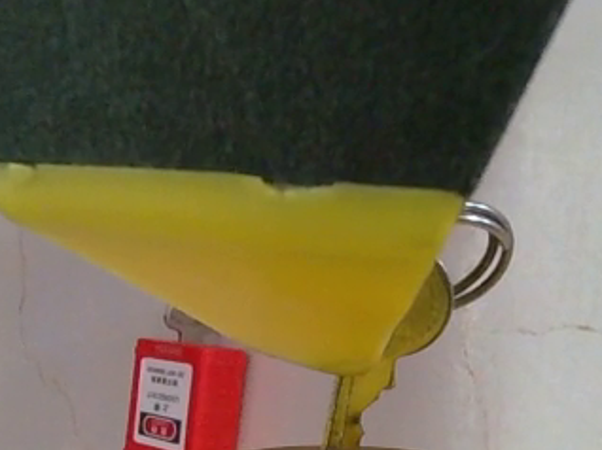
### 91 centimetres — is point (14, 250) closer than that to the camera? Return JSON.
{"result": true}

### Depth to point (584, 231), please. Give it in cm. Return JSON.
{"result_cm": 19.4}

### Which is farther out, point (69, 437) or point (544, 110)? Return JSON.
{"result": "point (69, 437)"}

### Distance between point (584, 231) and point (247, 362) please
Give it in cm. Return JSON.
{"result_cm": 12.5}

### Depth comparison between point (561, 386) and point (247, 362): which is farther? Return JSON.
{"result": "point (247, 362)"}

